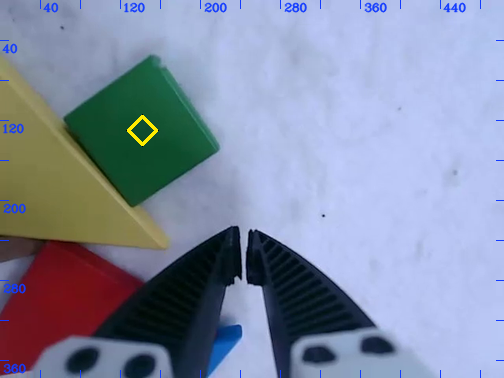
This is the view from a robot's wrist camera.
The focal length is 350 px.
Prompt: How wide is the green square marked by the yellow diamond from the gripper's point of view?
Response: about 3.7 cm

